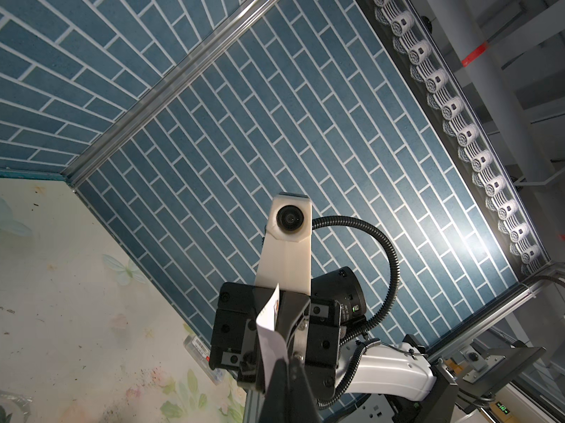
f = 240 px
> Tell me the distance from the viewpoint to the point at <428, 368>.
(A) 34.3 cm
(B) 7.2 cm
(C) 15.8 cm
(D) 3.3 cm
A
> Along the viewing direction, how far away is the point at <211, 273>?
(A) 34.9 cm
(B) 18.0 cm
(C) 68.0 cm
C
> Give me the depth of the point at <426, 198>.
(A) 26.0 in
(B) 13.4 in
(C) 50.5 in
A
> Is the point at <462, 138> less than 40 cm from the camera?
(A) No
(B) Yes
A
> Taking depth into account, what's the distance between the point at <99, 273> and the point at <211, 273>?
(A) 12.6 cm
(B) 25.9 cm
B
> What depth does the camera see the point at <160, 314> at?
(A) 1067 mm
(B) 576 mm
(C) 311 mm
B
